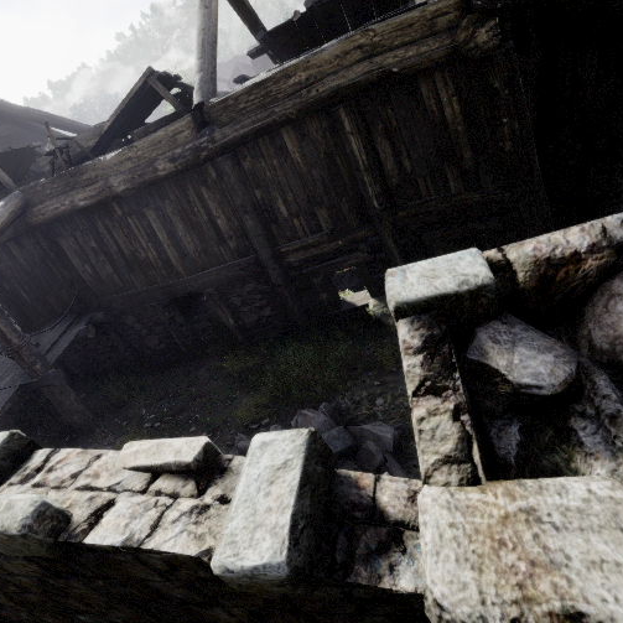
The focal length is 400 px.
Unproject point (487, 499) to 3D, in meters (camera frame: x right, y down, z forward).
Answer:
(0.61, 0.65, 1.45)

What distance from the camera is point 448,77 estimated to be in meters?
5.95

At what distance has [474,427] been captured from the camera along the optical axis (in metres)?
1.71

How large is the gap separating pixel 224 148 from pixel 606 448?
702 cm

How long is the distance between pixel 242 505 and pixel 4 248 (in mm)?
9911

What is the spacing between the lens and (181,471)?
275 centimetres

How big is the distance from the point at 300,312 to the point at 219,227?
2.52 meters

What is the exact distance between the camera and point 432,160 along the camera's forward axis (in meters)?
6.72

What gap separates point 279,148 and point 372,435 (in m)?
5.04

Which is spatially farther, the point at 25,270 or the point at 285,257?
the point at 25,270

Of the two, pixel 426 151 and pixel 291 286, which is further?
pixel 291 286

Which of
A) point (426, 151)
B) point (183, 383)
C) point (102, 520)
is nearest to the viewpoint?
point (102, 520)

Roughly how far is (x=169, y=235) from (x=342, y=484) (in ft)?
23.1

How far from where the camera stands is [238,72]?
4717 centimetres

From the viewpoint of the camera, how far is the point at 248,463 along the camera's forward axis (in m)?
2.58

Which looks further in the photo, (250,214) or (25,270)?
(25,270)

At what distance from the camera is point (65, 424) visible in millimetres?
9621

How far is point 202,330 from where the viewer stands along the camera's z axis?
11.3m

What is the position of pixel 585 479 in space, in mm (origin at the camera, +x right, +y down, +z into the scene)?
(909, 555, 1393)

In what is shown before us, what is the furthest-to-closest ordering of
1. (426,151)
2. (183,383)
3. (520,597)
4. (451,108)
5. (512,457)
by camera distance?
1. (183,383)
2. (426,151)
3. (451,108)
4. (512,457)
5. (520,597)

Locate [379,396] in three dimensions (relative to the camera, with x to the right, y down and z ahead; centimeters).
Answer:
(111, 138, 664)

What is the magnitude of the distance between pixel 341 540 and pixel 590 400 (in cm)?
149

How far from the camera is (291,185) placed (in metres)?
7.28
